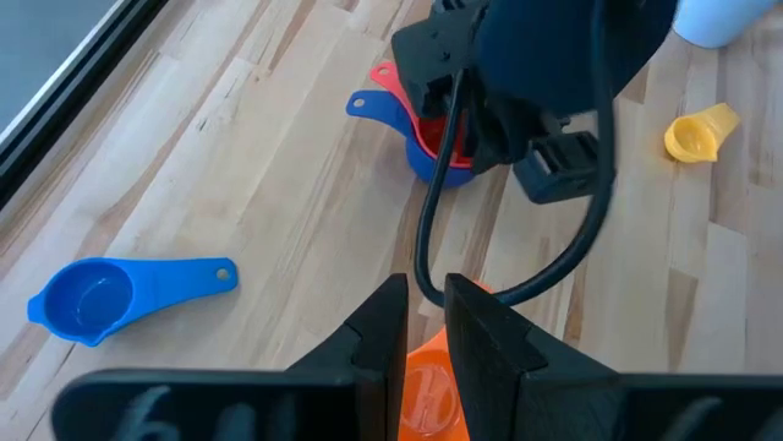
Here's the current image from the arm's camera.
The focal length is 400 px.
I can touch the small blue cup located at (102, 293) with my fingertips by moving 24.4 cm to the left, 10.4 cm down and 17.8 cm forward.
